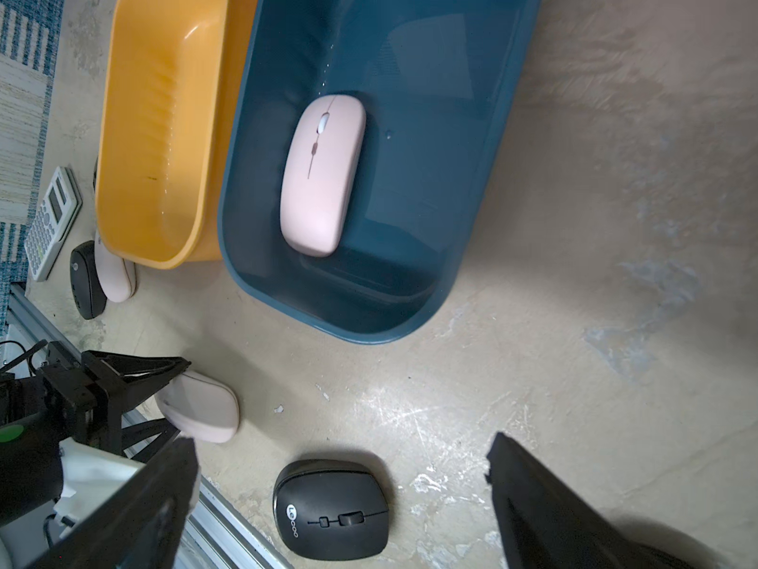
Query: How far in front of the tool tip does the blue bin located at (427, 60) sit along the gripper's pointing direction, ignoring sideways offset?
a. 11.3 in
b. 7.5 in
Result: b.
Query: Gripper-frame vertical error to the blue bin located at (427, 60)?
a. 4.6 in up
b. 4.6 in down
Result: a.
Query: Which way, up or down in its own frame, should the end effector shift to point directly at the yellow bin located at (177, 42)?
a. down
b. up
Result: b.
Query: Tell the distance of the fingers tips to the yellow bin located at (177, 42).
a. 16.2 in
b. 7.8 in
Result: a.
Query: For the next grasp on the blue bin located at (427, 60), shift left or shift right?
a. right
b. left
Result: a.
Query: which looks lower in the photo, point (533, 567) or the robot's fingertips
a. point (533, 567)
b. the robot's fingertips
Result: a.
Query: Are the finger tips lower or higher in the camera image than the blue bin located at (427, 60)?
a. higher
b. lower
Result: b.
